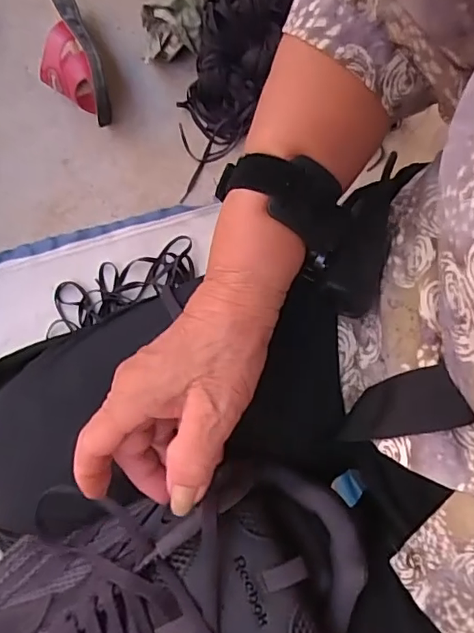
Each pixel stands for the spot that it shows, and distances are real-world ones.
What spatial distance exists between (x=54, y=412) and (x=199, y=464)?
12.5 centimetres

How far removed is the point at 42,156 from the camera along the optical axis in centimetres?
85.4

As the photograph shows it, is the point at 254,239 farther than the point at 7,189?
No

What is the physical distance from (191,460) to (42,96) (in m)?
0.81

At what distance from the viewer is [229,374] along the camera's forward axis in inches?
9.96

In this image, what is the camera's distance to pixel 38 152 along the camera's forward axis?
858 mm

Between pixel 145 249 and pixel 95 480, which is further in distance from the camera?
pixel 145 249

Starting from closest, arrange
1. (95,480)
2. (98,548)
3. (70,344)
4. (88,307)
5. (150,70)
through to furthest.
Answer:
(95,480) < (98,548) < (70,344) < (88,307) < (150,70)

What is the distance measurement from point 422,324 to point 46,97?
2.641 feet

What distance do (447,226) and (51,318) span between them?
66.2 cm

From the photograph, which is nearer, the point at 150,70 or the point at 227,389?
the point at 227,389

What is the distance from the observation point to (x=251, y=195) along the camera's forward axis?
269 mm

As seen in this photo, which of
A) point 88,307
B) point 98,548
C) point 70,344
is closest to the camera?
point 98,548

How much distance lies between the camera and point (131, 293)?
78.9 cm

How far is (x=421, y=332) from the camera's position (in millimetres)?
279

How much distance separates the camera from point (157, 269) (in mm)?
804

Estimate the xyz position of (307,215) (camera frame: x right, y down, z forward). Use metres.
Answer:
(0.035, -0.050, 0.269)

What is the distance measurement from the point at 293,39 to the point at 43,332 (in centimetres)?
60.7

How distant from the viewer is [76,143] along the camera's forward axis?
2.805 feet

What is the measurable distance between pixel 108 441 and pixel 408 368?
155 mm

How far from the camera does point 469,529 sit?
27.2cm

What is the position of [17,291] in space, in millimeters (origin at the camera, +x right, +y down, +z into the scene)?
(-319, -37, 789)

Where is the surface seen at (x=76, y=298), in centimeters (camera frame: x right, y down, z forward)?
(-23.5, -2.7, 79.3)
